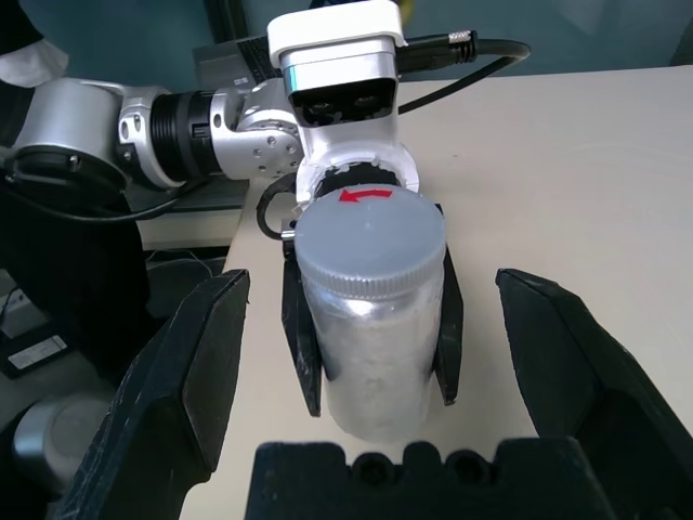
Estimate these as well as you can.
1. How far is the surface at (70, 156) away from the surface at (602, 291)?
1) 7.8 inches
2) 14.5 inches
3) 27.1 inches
2
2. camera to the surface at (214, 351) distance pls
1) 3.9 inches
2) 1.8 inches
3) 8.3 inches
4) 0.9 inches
1
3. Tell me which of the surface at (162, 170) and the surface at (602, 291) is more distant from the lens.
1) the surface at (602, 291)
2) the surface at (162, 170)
1
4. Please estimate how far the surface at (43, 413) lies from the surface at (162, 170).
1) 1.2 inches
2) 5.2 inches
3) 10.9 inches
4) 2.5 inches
3
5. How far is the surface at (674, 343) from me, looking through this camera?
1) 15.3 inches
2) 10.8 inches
2
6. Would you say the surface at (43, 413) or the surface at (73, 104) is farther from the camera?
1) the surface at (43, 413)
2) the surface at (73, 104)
1
